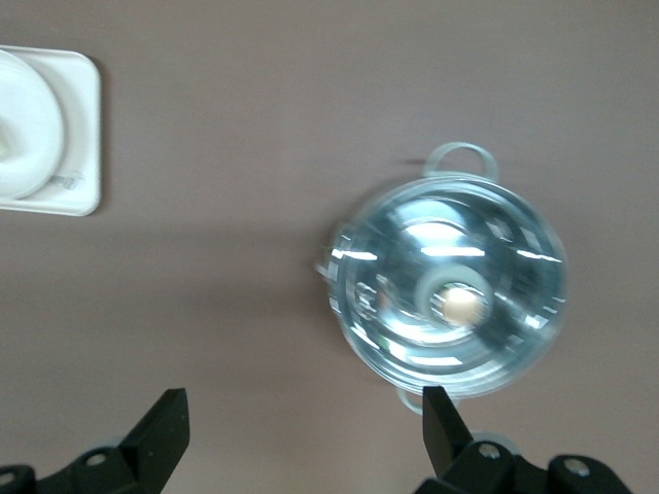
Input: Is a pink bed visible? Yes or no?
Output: no
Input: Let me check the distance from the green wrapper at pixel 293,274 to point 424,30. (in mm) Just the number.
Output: no green wrapper in this image
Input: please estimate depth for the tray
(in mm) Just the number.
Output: 547
